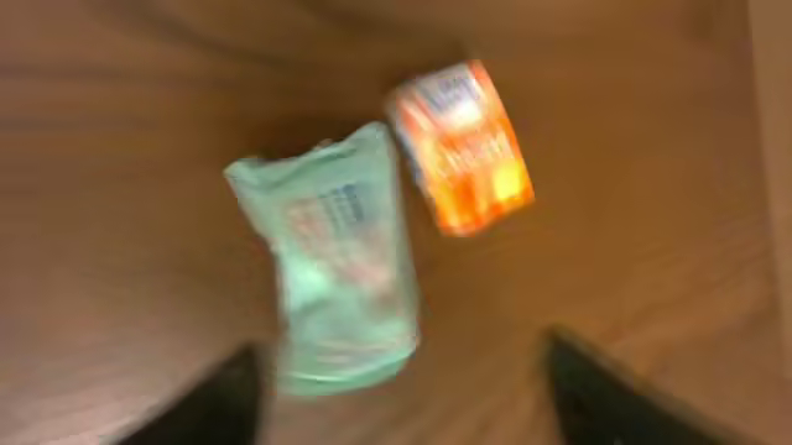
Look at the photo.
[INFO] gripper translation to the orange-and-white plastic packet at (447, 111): right 2.6 centimeters; up 3.8 centimeters; forward 13.1 centimeters
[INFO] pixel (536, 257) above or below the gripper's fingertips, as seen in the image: above
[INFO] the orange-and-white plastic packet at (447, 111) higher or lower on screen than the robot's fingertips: higher
